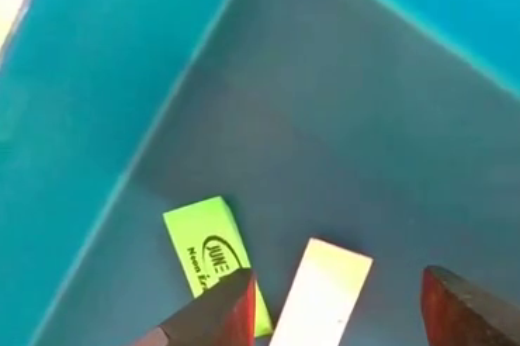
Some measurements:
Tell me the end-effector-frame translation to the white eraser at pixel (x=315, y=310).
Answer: It needs 0.6 cm left, 2.7 cm down and 3.1 cm forward.
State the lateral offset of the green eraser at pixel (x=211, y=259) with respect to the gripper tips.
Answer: Close to 3.9 cm left.
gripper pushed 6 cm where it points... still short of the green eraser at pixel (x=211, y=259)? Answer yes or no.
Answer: no
